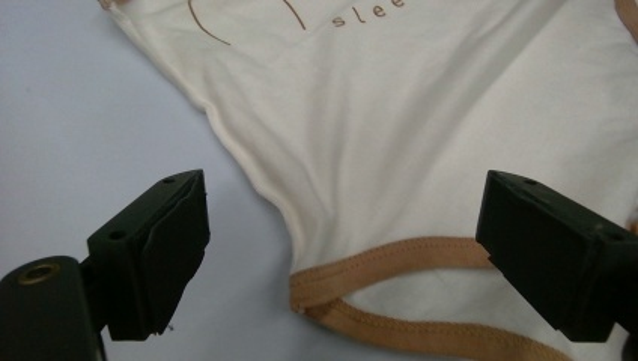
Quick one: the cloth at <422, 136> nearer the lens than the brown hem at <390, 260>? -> no
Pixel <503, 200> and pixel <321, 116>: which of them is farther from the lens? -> pixel <321, 116>
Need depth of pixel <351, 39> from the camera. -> 18.2 cm
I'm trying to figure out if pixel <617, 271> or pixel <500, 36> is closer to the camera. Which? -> pixel <617, 271>
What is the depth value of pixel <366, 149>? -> 15.2 cm
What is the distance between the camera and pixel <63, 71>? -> 17.3 cm
